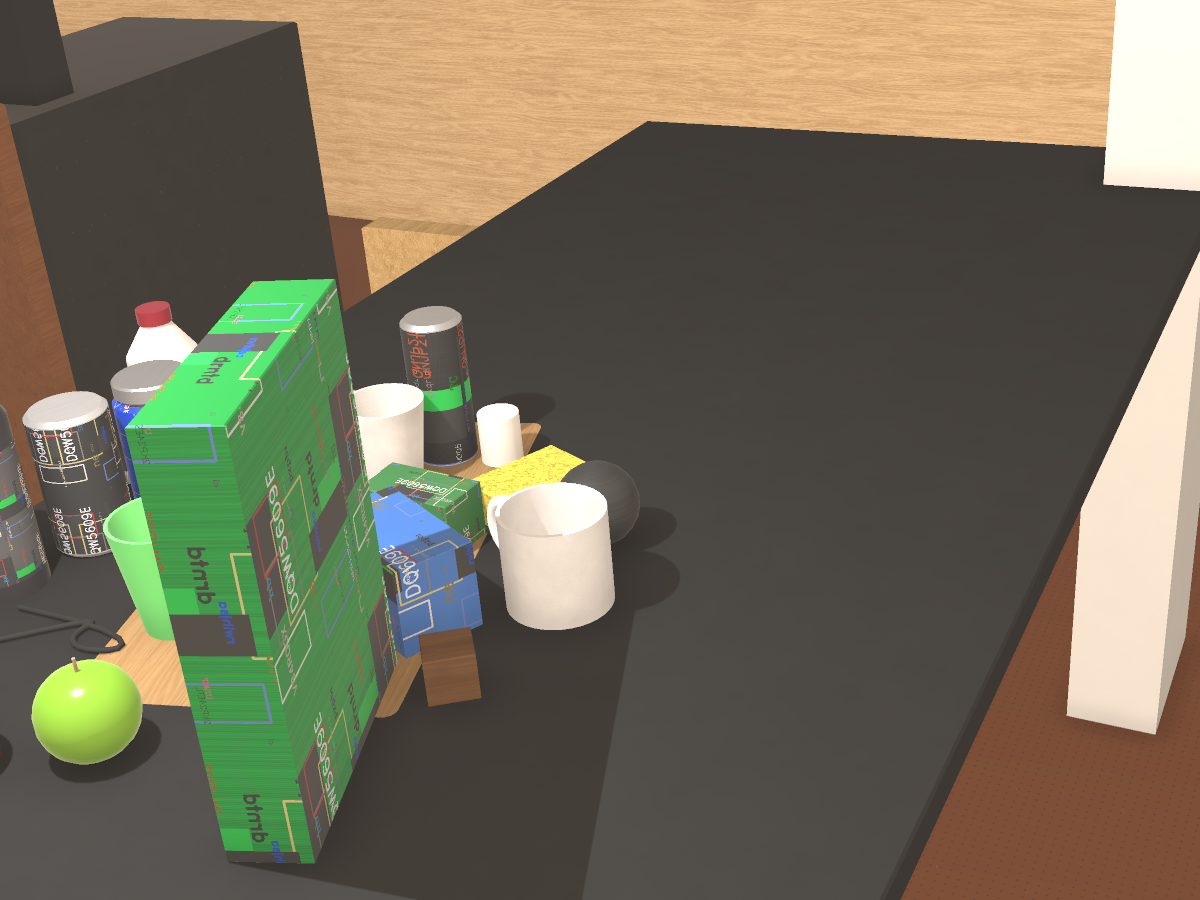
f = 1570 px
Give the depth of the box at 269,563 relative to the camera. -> ~85.3 cm
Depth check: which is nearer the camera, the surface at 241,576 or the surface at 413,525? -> the surface at 241,576
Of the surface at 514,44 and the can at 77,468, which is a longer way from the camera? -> the surface at 514,44
